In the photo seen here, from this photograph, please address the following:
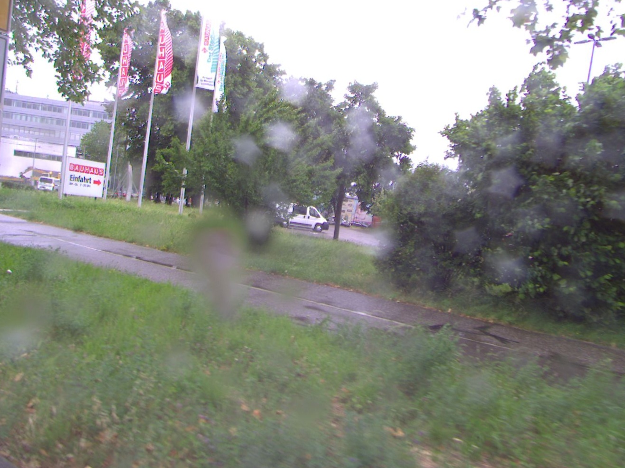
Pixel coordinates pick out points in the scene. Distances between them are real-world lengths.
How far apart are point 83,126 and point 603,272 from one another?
985 cm

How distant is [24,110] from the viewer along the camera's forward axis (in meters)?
8.31

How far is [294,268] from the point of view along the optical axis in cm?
1146

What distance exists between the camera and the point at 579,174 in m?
8.23

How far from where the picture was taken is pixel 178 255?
12.5m

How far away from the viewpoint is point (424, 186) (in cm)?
1076

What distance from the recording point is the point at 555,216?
8462 mm

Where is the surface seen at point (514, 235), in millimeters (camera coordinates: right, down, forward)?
(4039, 23, 9357)

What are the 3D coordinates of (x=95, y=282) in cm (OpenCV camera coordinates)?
(-332, 72, 718)

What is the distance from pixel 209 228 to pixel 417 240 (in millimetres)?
10693

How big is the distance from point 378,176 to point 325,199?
687cm

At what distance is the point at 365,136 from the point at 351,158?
9.10 feet

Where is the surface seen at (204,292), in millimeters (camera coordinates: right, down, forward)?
(-1611, 833, 6977)

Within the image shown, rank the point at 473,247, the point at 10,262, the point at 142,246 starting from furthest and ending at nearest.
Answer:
the point at 142,246, the point at 473,247, the point at 10,262

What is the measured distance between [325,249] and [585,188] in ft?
27.3

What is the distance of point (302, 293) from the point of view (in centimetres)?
902

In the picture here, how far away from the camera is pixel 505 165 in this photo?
9.42 m

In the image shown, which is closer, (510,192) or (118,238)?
(510,192)

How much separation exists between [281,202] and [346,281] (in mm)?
4266

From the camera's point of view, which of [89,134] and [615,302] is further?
[89,134]

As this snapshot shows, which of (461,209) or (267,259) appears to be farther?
(267,259)

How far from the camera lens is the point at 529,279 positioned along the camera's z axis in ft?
28.4

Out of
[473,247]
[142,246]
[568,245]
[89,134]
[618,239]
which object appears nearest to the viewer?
[618,239]
